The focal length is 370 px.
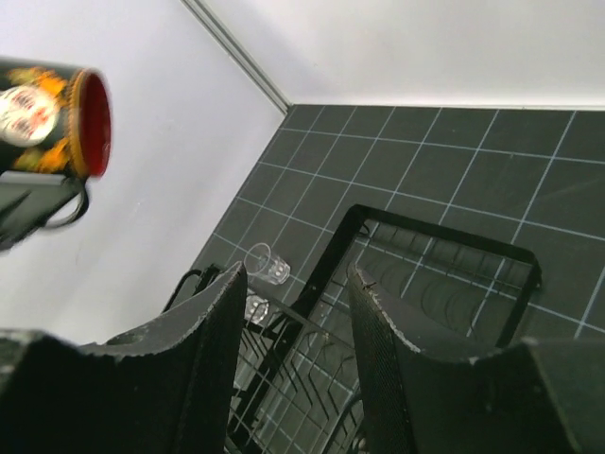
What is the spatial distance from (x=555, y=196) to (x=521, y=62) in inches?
7.94

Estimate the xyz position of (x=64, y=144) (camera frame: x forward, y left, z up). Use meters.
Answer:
(0.315, 0.206, 0.071)

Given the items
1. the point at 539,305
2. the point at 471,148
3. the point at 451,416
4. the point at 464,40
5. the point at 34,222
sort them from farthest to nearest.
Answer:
the point at 471,148, the point at 464,40, the point at 539,305, the point at 34,222, the point at 451,416

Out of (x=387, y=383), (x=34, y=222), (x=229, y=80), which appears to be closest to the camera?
(x=387, y=383)

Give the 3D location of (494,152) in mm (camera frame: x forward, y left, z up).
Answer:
(581, -302, 117)

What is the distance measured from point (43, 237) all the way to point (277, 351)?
52.8cm

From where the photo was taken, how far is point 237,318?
12.7 centimetres

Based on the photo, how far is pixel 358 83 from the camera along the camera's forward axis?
78.1 cm

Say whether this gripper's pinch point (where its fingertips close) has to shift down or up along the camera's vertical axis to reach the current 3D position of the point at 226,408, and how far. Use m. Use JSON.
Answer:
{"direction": "down", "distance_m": 0.037}

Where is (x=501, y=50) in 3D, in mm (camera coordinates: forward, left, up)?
(533, -288, 256)

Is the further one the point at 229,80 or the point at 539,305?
the point at 229,80

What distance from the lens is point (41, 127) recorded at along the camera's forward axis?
0.30 metres

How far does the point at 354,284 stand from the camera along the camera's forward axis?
0.13 metres

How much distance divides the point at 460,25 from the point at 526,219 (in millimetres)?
296

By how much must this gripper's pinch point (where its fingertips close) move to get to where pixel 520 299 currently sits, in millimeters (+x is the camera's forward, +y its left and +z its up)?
(273, -252, -66)

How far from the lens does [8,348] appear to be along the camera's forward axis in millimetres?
33

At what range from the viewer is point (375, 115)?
0.78 metres

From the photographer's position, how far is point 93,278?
82.1cm

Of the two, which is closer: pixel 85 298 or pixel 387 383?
pixel 387 383

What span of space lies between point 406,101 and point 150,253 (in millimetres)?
676

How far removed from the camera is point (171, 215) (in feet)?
2.96

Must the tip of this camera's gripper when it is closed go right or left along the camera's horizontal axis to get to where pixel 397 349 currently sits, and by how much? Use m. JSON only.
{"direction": "right", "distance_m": 0.022}

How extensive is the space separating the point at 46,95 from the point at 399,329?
34.7 cm

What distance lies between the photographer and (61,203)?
348mm

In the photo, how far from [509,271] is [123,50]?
2.640 feet

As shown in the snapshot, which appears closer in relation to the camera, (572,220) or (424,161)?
(572,220)

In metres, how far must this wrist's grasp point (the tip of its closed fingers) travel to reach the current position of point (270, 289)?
0.58
